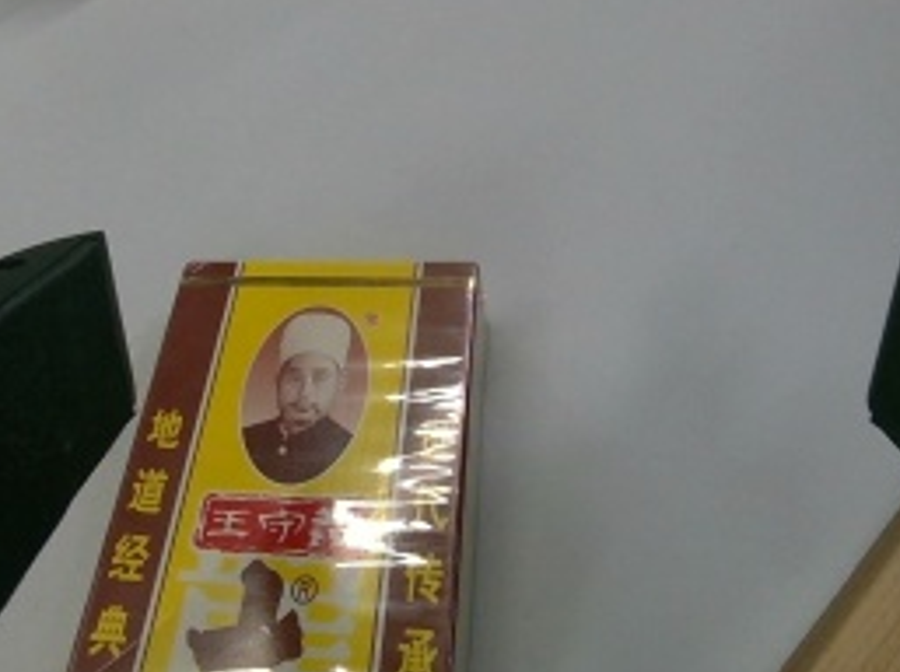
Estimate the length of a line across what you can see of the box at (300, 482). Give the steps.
Physical size ~ 5.7 cm
Endpoints: (127, 474), (467, 490)
Size in pixels = sqrt((467 - 127)**2 + (490 - 474)**2) = 340 px
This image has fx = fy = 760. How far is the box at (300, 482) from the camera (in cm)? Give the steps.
Depth = focal length * physical size / size in pixels = 760 * 5.7 / 340 = 12.7 cm
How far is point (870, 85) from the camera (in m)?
0.186
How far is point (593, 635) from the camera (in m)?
0.129
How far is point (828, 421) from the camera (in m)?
0.144
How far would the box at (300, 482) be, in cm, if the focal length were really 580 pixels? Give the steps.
Depth = focal length * physical size / size in pixels = 580 * 5.7 / 340 = 9.7 cm
